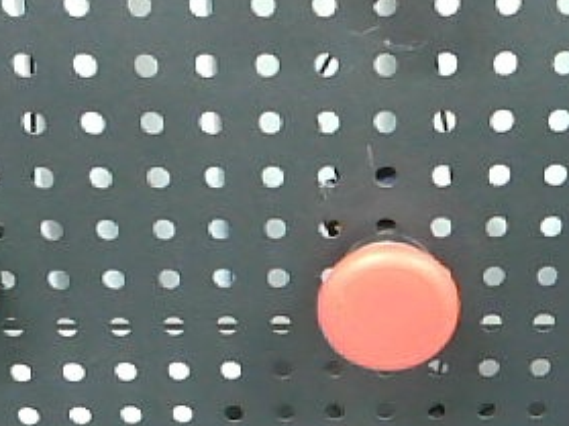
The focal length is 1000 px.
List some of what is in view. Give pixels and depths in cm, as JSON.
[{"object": "black perforated pegboard panel", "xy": [174, 327], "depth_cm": 29.9}]
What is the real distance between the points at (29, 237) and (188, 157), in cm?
5.3
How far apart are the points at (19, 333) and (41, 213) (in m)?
0.041
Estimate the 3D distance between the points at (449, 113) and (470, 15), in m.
0.026
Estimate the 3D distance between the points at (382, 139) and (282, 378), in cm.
8.2
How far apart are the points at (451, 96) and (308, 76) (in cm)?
3.9
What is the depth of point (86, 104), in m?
0.269
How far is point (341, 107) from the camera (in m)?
0.271
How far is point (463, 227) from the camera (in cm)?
28.6
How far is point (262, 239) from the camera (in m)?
0.289
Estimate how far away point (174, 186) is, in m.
0.279
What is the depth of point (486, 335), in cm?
30.2
